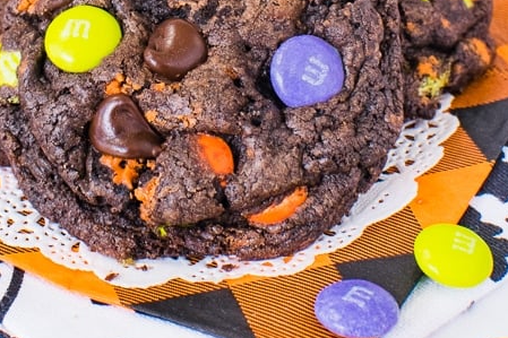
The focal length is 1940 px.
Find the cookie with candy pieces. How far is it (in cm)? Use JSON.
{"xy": [203, 78], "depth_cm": 32.4}
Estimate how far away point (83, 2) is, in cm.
33.4
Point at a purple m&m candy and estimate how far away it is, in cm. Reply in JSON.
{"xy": [356, 310], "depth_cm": 30.9}
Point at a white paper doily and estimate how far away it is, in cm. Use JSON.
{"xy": [147, 273], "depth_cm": 32.3}
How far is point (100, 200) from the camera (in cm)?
32.3
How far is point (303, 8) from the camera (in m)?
0.333
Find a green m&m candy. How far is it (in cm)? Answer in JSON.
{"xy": [453, 256], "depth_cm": 32.0}
